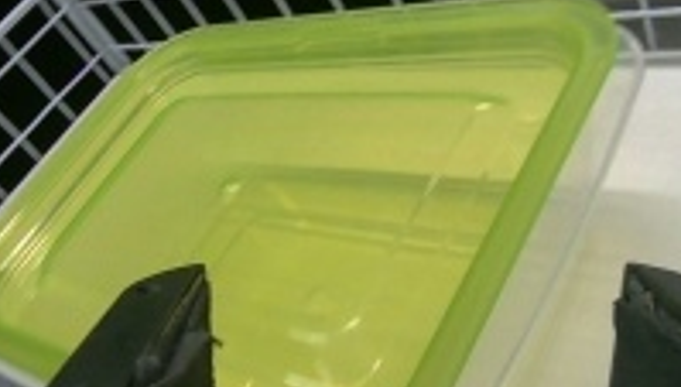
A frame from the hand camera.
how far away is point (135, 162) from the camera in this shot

21.4 centimeters

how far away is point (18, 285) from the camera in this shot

19.2 centimeters

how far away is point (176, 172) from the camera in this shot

20.4 centimeters

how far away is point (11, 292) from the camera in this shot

19.0 centimeters

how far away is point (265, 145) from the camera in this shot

19.4 centimeters

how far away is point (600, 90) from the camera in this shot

13.1 centimeters

